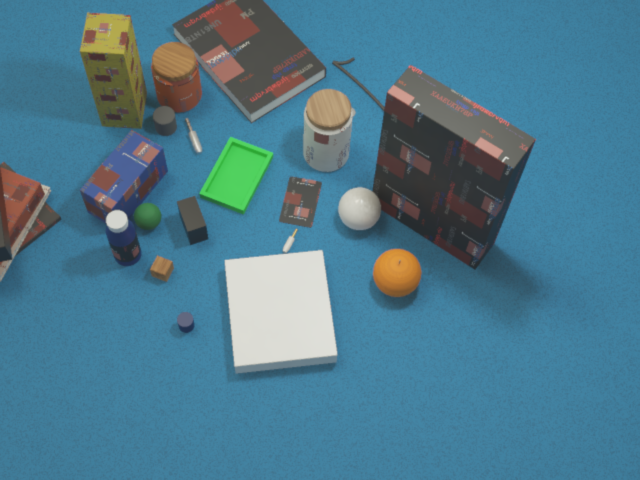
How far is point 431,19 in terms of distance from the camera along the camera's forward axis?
1818 mm

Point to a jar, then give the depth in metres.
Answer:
(176,76), 1.625 metres

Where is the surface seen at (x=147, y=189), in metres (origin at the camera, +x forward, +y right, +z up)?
(1.626, -0.274, 0.080)

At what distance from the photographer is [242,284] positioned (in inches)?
60.68

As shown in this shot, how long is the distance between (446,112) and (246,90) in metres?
0.459

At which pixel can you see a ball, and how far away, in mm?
(147, 216), 1580 mm

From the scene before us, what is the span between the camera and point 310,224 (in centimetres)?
162.5

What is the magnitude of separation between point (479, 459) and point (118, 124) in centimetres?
78.7

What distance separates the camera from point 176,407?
58.48 inches

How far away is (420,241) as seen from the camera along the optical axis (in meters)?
1.618

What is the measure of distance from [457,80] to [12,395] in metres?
0.890

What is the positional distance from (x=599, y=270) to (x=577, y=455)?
302 mm

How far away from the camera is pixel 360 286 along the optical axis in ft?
5.184

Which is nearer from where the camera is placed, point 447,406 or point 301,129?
point 447,406

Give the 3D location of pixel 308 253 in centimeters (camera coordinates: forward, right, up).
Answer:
(156.8, -1.8, -2.1)

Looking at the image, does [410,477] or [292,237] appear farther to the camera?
[292,237]

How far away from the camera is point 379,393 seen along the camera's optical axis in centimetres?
150.3

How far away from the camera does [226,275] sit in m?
1.548

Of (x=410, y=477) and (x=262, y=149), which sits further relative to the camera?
(x=262, y=149)
